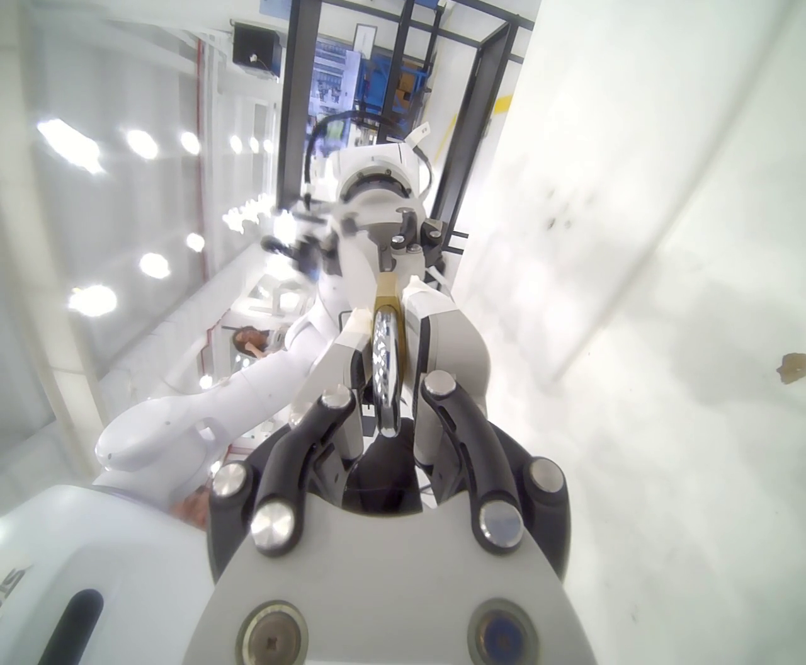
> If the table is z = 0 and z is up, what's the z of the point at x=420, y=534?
16.8 cm
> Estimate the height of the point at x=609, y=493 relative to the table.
0.0 cm
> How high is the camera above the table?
18.9 cm
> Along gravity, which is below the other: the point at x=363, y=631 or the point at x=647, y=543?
The point at x=647, y=543
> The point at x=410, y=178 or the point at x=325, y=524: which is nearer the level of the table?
The point at x=410, y=178
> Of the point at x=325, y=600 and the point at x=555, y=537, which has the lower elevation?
The point at x=555, y=537
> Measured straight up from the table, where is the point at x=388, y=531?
17.4 cm
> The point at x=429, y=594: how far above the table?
16.8 cm
